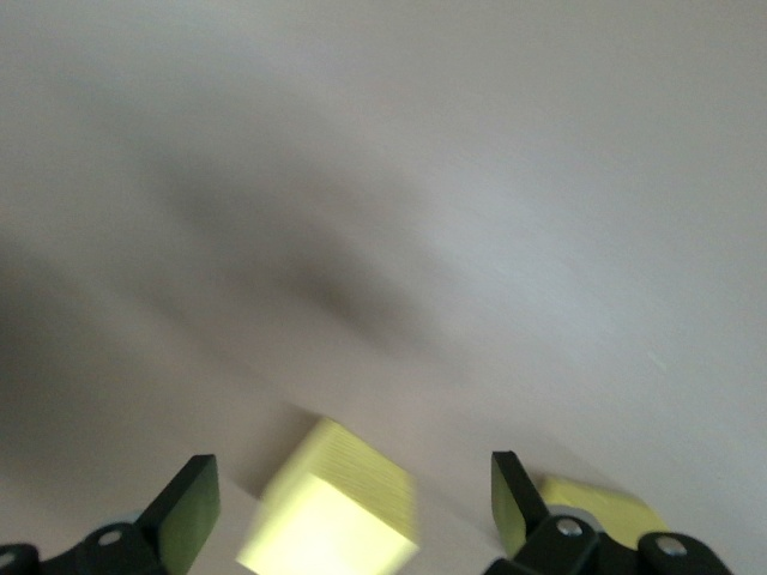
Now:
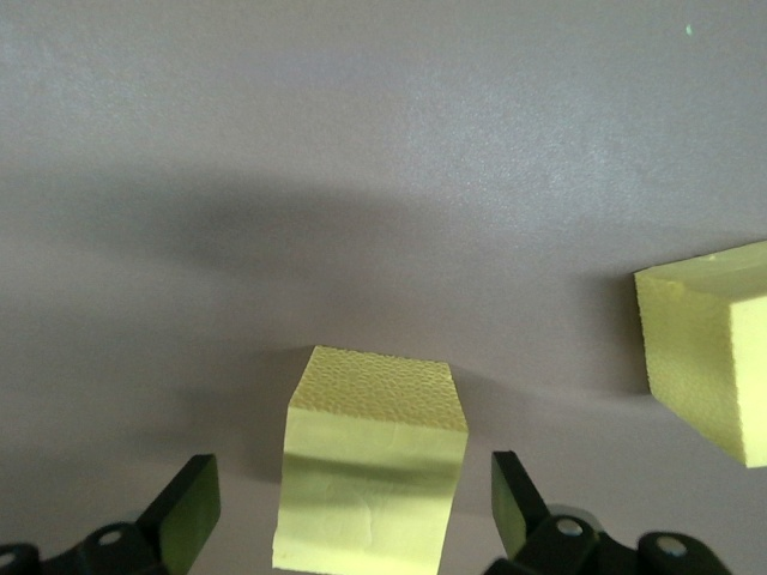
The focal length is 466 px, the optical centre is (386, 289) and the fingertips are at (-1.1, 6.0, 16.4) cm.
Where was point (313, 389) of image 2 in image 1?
[324, 461]
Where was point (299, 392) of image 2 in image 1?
[317, 460]
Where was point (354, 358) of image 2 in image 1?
[353, 443]
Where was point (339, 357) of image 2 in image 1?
[344, 438]
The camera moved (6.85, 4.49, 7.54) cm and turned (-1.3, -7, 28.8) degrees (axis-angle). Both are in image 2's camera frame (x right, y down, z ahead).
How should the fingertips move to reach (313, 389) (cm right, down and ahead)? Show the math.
In image 1: (324, 461)
Lens distortion: small
Without the rotation = (324, 461) rotated by (1.3, 7, -28.8) degrees = (466, 444)
Parallax in x = 466 - 313 = 153 px
Pixels from centre = 466 - 386 = 80 px
Depth = (focal length * move right - pixels from centre * move ahead) / parallax = (466 * 6.85 - 80 * 7.54) / 153 = (3192.1 - 603.2) / 153 = 2588.9 / 153 = 16.9 cm
Right of the camera = (x - centre x) * depth / focal length = (313 - 386) * 16.9 / 466 = -2.6 cm
Down from the camera = (y - centre y) * depth / focal length = (389 - 289) * 16.9 / 466 = 3.6 cm
Offset = (right, down, depth) - fingertips = (-2.6, 3.6, 16.9) - (-1.1, 6.0, 16.4) = (-1.5, -2.4, 0.5) cm
Between the fingers? no
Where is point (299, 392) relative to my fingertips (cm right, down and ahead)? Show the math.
In image 1: (317, 460)
Lens distortion: small
Without the rotation = (317, 460) rotated by (1.3, 7, -28.8) degrees = (460, 447)
Parallax in x = 460 - 299 = 161 px
Pixels from centre = 460 - 386 = 74 px
Depth = (focal length * move right - pixels from centre * move ahead) / parallax = (466 * 6.85 - 74 * 7.54) / 161 = (3192.1 - 557.96) / 161 = 2634.14 / 161 = 16.4 cm
Right of the camera = (x - centre x) * depth / focal length = (299 - 386) * 16.4 / 466 = -3.1 cm
Down from the camera = (y - centre y) * depth / focal length = (392 - 289) * 16.4 / 466 = 3.6 cm
Offset = (right, down, depth) - fingertips = (-3.1, 3.6, 16.4) - (-1.1, 6.0, 16.4) = (-2.0, -2.4, 0.0) cm
Between the fingers? no
